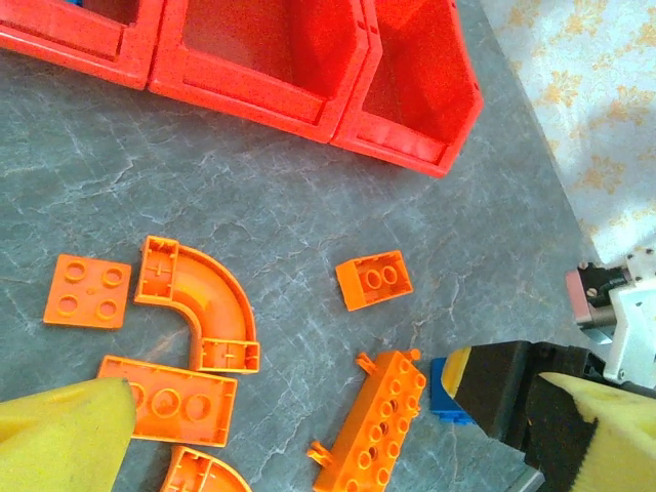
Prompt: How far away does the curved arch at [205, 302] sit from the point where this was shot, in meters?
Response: around 0.212 m

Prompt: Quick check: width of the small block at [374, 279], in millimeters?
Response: around 32 mm

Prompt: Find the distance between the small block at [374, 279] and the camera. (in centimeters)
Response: around 27.7 cm

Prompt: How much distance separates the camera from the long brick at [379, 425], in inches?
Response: around 9.7 in

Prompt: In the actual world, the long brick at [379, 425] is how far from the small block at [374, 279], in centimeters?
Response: around 9.3 cm

